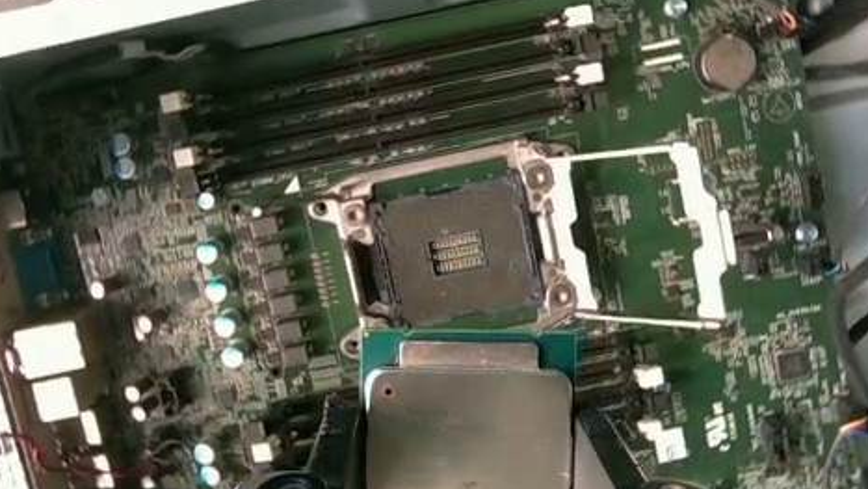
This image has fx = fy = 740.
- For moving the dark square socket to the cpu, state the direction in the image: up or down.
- Down.
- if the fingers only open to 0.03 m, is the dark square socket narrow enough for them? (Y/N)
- N.
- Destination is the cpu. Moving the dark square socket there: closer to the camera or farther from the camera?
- Closer.
